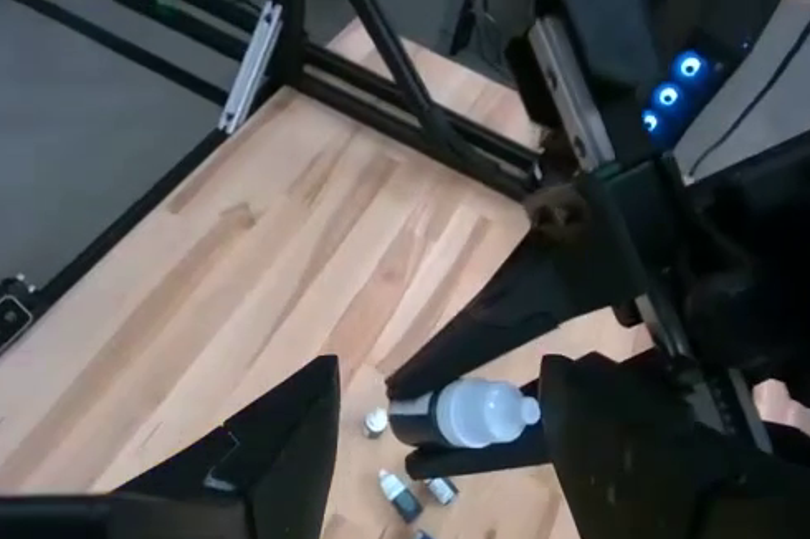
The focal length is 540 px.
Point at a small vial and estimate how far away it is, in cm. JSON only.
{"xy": [400, 496], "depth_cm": 44.8}
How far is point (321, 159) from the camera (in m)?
0.639
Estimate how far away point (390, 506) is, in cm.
45.8
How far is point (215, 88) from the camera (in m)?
1.814
